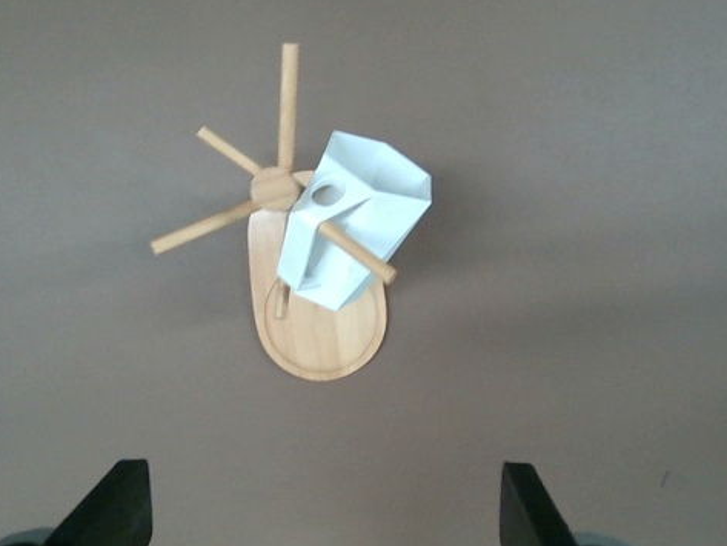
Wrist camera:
Question: Give me the range from the camera to the surface at (537,76). (in centimetres)
Answer: 62cm.

Question: From this vantage point, how far off is the surface at (326,526)? (in centimetres)
Answer: 66cm.

Question: The surface at (99,139) closer than 40cm to the lens?
Answer: Nope.

Question: depth from camera for the surface at (16,334)
(in centimetres)
Answer: 63cm.

Question: Tell me the distance from the camera to the surface at (389,129). (in centimetres)
Answer: 62cm.

Question: Camera distance of the surface at (398,220)? (in centimetres)
Answer: 39cm.

Question: What's the range from the camera to the surface at (291,77)? (in centimetres)
Answer: 36cm.

